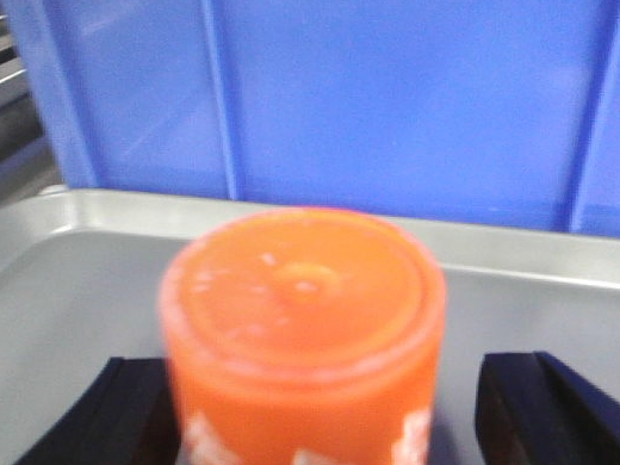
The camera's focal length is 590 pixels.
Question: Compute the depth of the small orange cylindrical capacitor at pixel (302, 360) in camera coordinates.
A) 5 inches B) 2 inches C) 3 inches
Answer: C)

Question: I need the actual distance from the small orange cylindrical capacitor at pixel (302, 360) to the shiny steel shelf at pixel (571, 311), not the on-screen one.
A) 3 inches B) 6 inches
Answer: B)

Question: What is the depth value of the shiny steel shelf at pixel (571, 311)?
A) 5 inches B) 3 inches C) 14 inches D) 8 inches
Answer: D)

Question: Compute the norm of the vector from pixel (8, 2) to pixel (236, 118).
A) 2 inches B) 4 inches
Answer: B)

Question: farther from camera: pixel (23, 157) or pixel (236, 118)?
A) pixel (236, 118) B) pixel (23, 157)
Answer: B)

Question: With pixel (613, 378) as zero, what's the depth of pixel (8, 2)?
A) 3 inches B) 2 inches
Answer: B)

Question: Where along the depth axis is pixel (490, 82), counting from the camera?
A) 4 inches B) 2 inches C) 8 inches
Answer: C)

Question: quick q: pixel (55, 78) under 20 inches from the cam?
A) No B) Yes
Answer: B)

